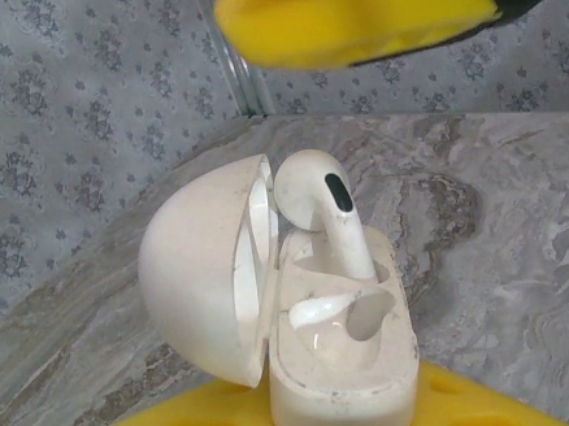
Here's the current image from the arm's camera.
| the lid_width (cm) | 2 |
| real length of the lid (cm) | 3 |
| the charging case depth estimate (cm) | 6 |
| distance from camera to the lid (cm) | 7 |
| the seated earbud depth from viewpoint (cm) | 8 |
